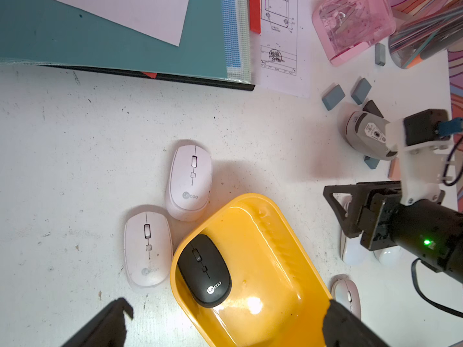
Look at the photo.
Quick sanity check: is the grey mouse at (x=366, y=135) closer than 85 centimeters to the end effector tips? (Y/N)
Y
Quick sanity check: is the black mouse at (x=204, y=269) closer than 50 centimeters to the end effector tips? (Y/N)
Y
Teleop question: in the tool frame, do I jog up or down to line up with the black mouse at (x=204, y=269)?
down
